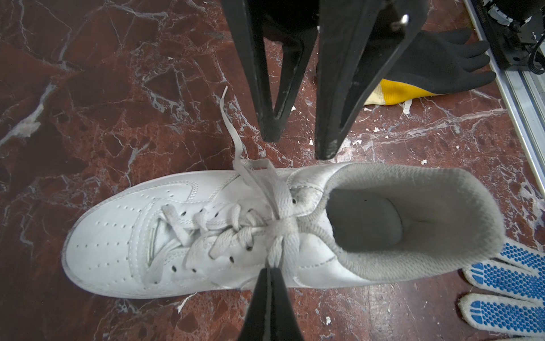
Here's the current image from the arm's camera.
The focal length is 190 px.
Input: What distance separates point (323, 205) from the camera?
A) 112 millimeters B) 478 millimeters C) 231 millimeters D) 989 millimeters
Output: A)
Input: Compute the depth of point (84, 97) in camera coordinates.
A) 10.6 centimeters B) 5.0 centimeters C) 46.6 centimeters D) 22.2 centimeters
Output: D)
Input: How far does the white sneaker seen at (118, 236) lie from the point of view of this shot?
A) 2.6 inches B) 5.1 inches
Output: B)
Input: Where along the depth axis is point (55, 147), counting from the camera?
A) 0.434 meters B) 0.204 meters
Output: B)
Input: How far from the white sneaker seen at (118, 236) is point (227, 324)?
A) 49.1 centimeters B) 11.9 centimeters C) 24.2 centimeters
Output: B)
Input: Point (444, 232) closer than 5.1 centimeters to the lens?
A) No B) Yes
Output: A)
